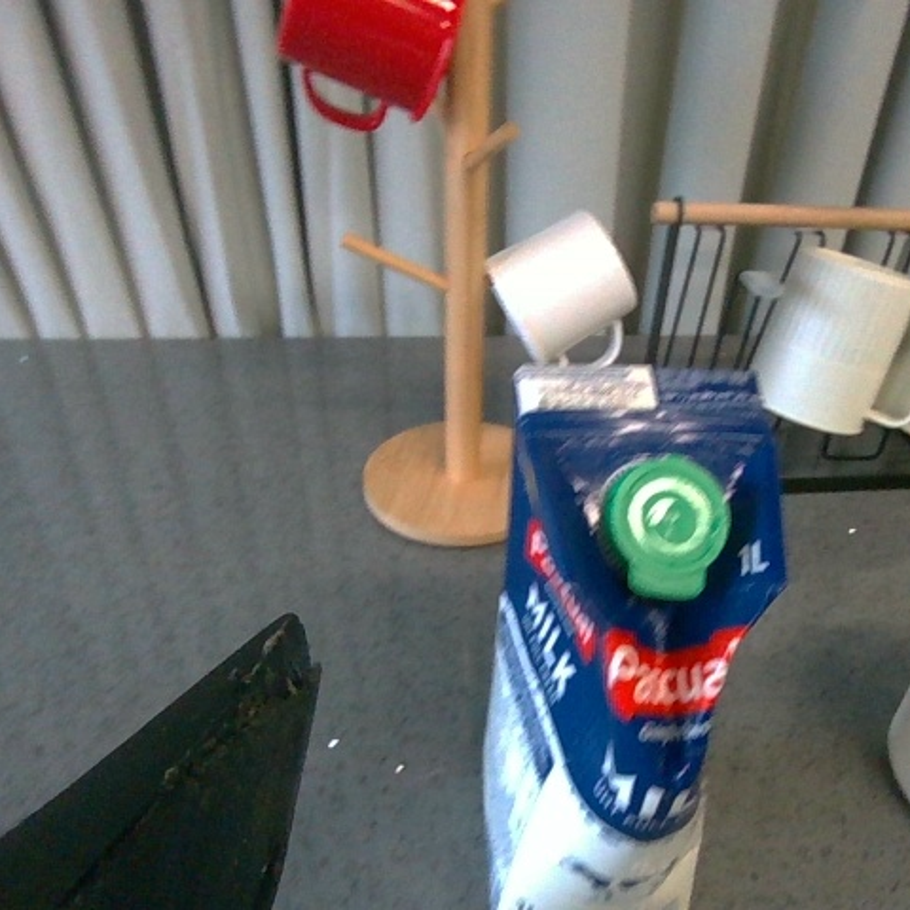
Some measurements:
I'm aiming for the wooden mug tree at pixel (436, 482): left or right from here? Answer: For the wooden mug tree at pixel (436, 482), it's left.
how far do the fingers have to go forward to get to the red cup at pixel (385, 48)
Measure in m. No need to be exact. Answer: The red cup at pixel (385, 48): 0.28 meters.
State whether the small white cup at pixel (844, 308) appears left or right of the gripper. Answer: Right, that's it.
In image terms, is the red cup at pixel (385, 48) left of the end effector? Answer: yes
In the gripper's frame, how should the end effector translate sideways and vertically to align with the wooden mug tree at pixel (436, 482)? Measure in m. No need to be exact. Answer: To center the wooden mug tree at pixel (436, 482) on the tool axis, the gripper moves 0.08 meters left and 0.18 meters down.
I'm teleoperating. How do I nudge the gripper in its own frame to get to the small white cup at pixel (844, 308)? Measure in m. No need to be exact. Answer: In the end effector's own frame, reaching the small white cup at pixel (844, 308) takes a move of 0.16 meters right, 0.07 meters down and 0.34 meters forward.
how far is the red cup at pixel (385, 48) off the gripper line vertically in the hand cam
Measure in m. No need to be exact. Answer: It's 0.06 meters up.
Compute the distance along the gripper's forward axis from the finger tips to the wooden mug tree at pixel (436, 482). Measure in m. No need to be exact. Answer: About 0.33 meters along the axis.
